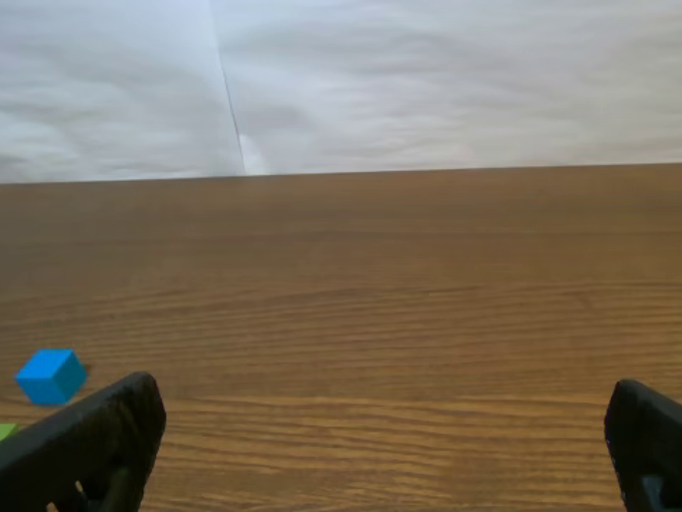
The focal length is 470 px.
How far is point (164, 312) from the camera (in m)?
0.401
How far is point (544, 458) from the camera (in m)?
0.270
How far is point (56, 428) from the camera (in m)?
0.073
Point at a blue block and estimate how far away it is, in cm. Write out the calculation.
Pixel: (50, 377)
Edge pixels: (32, 356), (71, 396)
Apparent span = √((71 − 32)² + (396 − 356)²) = 56 px
Real span ≈ 3.8 cm
Depth = focal length × real span / apparent span = 470 × 3.8 / 56 = 31.9 cm
